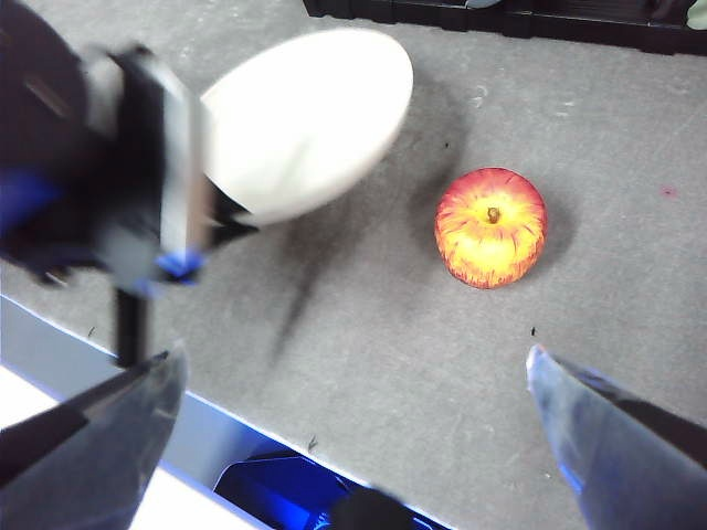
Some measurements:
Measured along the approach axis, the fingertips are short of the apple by 17.3cm.
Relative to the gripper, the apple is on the right.
